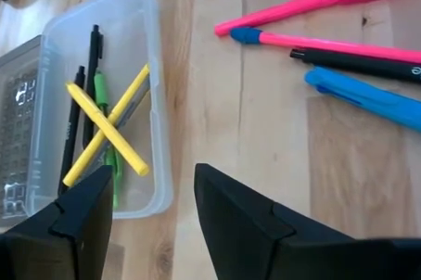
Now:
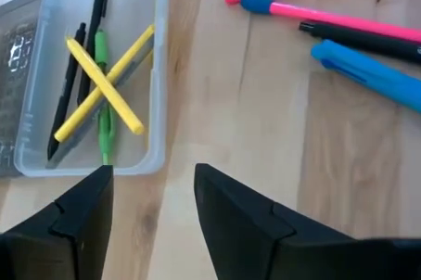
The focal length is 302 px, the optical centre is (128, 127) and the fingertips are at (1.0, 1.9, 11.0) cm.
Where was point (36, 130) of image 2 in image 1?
[45, 176]
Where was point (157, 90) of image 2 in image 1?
[157, 129]
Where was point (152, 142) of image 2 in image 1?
[158, 181]
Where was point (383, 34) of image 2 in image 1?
[373, 57]
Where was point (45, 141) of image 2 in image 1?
[55, 186]
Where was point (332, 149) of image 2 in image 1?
[339, 175]
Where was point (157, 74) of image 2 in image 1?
[156, 114]
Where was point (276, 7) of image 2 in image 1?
[266, 37]
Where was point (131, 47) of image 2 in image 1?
[129, 87]
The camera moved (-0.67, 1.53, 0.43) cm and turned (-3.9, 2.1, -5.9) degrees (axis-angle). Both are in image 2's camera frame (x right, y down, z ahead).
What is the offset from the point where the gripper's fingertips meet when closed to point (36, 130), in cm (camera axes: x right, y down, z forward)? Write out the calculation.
Same point in image 1: (45, 176)
Lens distortion: small
With the camera's turn undone = (45, 176) rotated by (3.9, -2.1, 5.9) degrees = (30, 146)
Shift in y = 146 - 130 = 16 px
Pixels from centre = 146 - 127 = 19 px
Depth = (focal length * move down - pixels from centre * move ahead) / shift = (302 * 1.53 - 19 * 0.43) / 16 = (462.06 - 8.17) / 16 = 453.89 / 16 = 28.4 cm
Right of the camera = (x - centre x) * depth / focal length = (36 - 128) * 28.4 / 302 = -8.7 cm
Down from the camera = (y - centre y) * depth / focal length = (130 - 127) * 28.4 / 302 = 0.3 cm
From the fingertips = (right, down, depth) - fingertips = (-8.7, 0.3, 28.4) - (1.0, 1.9, 11.0) = (-9.7, -1.6, 17.4) cm
Between the fingers? no
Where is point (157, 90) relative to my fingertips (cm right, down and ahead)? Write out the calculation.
Same point in image 1: (157, 129)
Lens distortion: small
With the camera's turn undone = (157, 129) rotated by (3.9, -2.1, 5.9) degrees = (147, 111)
Shift in y = 111 - 90 = 21 px
Pixels from centre = 111 - 127 = -16 px
Depth = (focal length * move down - pixels from centre * move ahead) / shift = (302 * 1.53 - (-16) * 0.43) / 21 = (462.06 - (-6.88)) / 21 = 468.94 / 21 = 22.3 cm
Right of the camera = (x - centre x) * depth / focal length = (157 - 128) * 22.3 / 302 = 2.1 cm
Down from the camera = (y - centre y) * depth / focal length = (90 - 127) * 22.3 / 302 = -2.7 cm
From the fingertips = (right, down, depth) - fingertips = (2.1, -2.7, 22.3) - (1.0, 1.9, 11.0) = (1.1, -4.6, 11.3) cm
Between the fingers? no
